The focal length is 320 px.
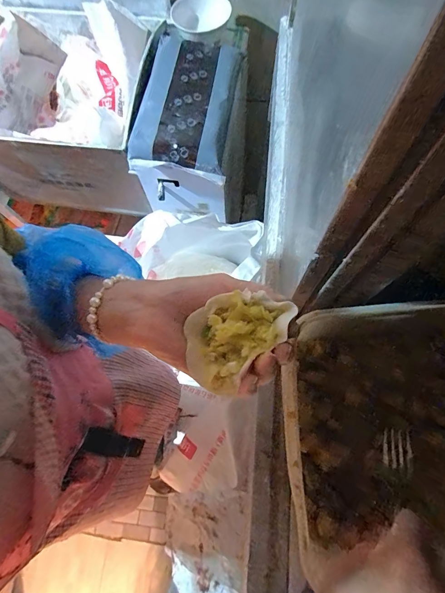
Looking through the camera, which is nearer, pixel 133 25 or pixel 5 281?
pixel 5 281

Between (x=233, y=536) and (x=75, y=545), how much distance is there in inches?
34.74

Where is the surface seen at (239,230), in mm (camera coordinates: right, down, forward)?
(42, -158, 782)

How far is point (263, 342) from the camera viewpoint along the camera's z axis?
231mm

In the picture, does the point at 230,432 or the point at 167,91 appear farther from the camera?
the point at 230,432

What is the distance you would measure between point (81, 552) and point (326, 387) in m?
1.297

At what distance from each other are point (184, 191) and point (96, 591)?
1305 millimetres

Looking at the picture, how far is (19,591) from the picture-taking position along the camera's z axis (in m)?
1.076

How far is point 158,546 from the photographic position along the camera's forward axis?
120.0 centimetres

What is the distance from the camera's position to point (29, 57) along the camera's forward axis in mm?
894

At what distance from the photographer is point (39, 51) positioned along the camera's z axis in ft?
2.927

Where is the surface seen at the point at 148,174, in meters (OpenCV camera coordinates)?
(-0.168, -0.275, 0.731)

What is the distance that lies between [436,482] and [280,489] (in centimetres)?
14.9

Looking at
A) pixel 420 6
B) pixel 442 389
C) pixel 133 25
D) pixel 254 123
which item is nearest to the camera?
pixel 442 389

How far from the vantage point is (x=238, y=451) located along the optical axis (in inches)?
31.99

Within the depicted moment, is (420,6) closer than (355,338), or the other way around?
(355,338)

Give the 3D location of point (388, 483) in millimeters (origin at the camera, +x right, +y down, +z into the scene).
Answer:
(160, 181, 314)

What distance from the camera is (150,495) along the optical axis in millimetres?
1189

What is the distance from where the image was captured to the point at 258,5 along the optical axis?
0.810m

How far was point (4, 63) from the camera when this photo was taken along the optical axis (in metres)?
0.824

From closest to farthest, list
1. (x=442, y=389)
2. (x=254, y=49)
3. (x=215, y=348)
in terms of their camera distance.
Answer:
(x=215, y=348) < (x=442, y=389) < (x=254, y=49)

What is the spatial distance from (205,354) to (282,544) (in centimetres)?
22.1

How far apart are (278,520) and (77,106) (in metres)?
1.013
